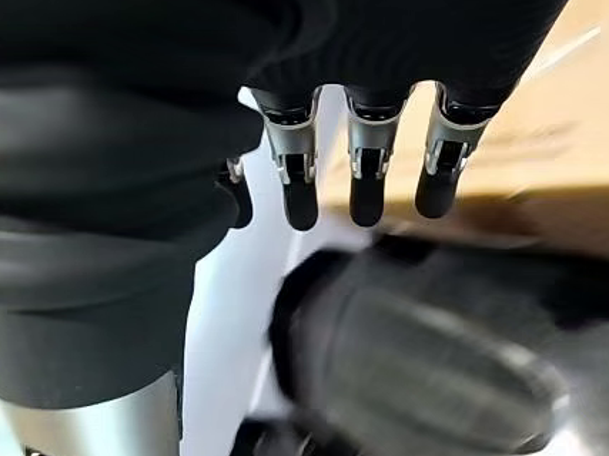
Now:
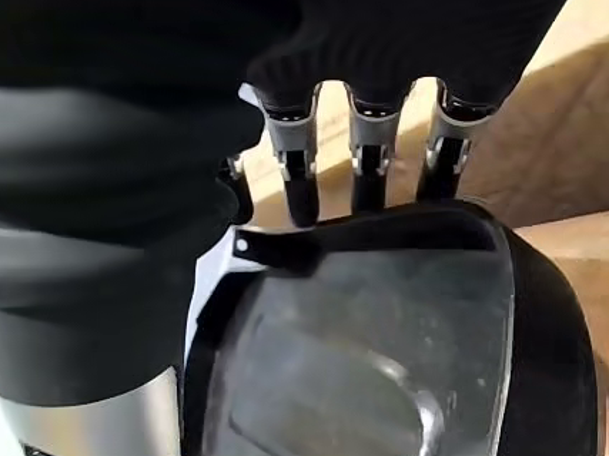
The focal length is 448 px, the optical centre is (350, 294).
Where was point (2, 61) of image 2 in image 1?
on the gripper
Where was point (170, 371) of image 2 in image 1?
on the gripper
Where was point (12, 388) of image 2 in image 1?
on the gripper
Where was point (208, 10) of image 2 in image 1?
on the gripper
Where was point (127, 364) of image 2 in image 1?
on the gripper
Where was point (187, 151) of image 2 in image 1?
on the gripper
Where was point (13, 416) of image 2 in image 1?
on the gripper
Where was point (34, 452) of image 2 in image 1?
on the gripper
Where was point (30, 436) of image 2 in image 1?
on the gripper
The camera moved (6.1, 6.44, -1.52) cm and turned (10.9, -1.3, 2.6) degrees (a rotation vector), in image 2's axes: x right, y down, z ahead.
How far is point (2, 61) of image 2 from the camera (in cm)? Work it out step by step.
Same point in image 1: it moves with the camera, so can't triangulate
Depth ≈ 4.4 cm
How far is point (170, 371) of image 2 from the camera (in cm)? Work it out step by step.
Same point in image 1: it moves with the camera, so can't triangulate
Depth ≈ 7.6 cm
